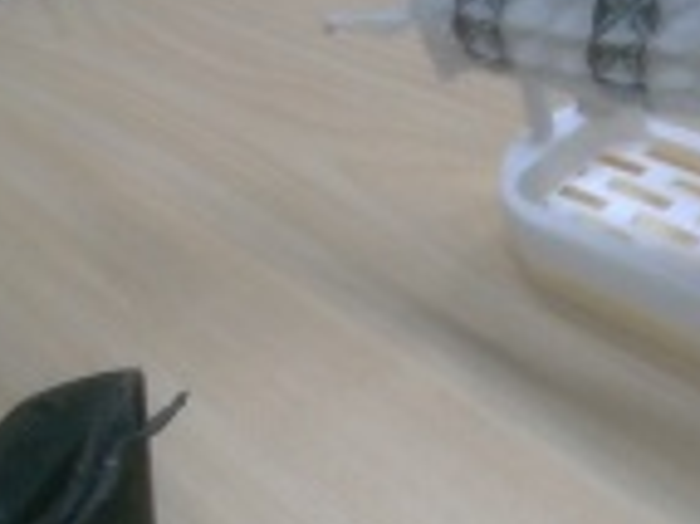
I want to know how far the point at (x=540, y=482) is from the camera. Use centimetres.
25.2 centimetres

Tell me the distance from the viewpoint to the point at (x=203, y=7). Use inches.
19.6 inches

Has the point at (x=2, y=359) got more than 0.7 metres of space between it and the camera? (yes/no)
No

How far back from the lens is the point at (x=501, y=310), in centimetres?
30.0 centimetres

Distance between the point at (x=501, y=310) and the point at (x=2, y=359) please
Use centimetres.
15.9 centimetres

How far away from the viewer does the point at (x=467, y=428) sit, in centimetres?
27.1 centimetres

